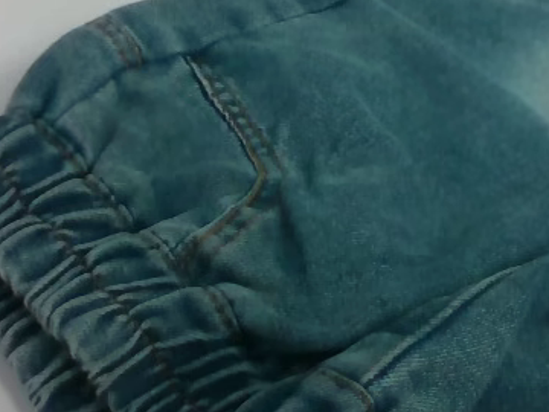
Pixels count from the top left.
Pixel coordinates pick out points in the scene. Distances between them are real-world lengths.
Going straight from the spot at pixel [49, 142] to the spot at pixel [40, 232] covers 3.3 cm.
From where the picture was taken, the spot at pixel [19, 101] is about 27.5 cm away.
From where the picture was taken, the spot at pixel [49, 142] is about 26.8 cm away.
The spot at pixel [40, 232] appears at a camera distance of 24.7 cm.
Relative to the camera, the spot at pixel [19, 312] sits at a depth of 23.9 cm.
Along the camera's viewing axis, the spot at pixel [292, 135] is 31.4 cm out.
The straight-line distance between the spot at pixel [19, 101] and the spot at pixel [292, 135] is 9.0 cm.
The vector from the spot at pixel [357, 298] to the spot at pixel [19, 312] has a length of 9.4 cm.
